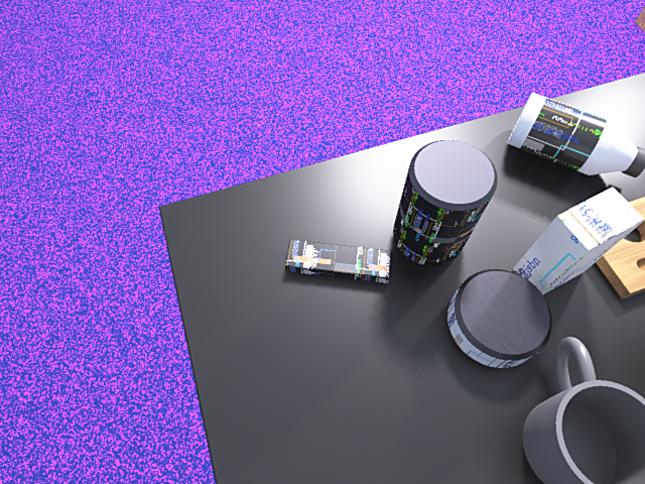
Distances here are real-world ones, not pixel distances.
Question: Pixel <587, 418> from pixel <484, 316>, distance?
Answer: 12 centimetres.

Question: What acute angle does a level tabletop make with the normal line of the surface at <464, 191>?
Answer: 90 deg.

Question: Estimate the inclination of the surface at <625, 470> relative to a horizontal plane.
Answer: 87 deg.

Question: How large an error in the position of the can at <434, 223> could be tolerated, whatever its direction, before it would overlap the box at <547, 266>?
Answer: 5 centimetres.

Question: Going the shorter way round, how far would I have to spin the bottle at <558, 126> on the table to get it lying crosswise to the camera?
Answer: 29 deg.

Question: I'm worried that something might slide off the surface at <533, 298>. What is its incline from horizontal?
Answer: 0 deg.

